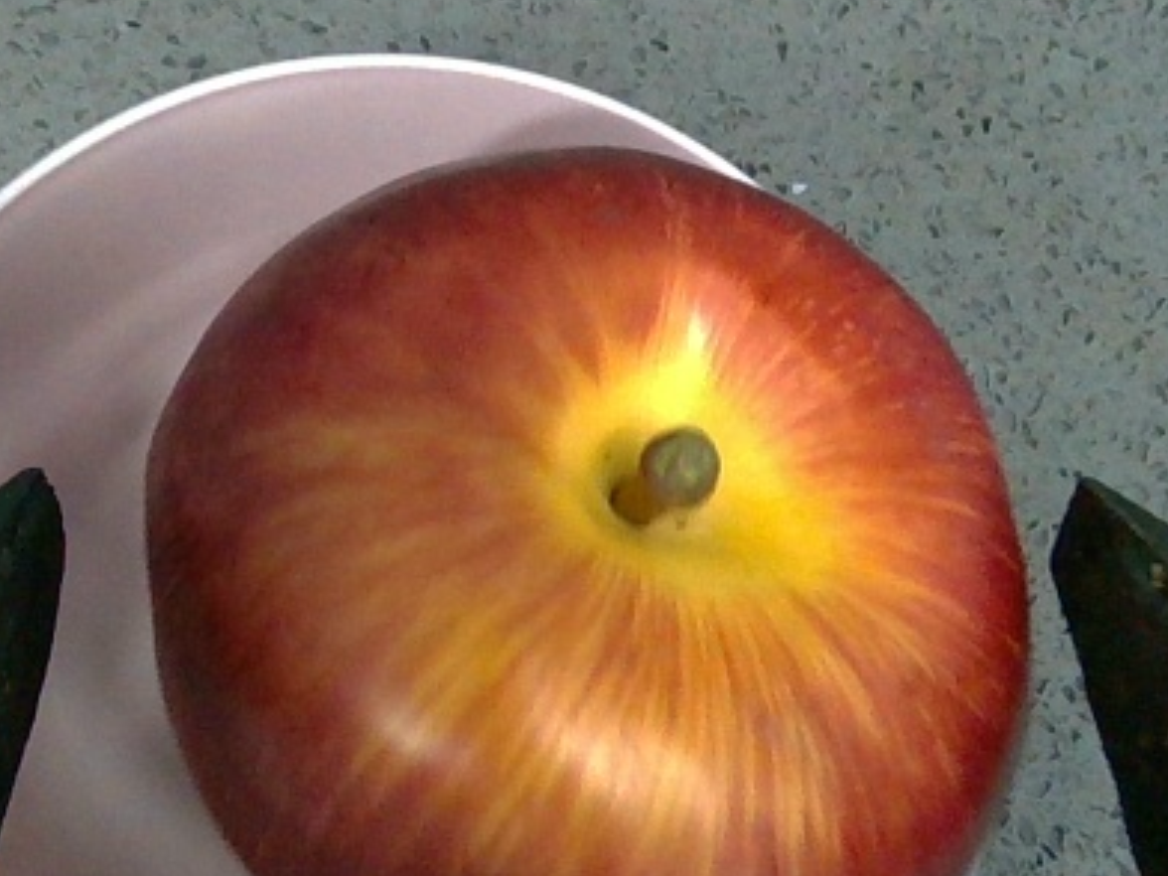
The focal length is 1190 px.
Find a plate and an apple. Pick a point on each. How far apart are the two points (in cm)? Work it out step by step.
Plate: pixel (37, 344), depth ≈ 12.9 cm
Apple: pixel (588, 576), depth ≈ 8.2 cm
Gap across the image ≈ 5.6 cm
Depth gap = 12.9 - 8.2 = 4.7 cm
Distance = sqrt(gap across the image^2 + depth gap^2) = sqrt(5.6^2 + 4.7^2) = 7.3 cm
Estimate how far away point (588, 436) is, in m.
0.087
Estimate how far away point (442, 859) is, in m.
0.077
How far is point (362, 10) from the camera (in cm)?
18.4
